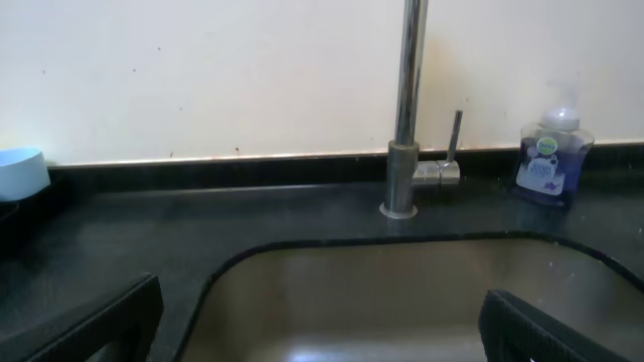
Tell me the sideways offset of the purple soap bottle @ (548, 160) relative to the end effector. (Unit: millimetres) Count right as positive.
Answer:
274
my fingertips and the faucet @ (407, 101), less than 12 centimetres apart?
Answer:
No
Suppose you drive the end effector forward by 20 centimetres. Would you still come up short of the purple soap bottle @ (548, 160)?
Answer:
Yes
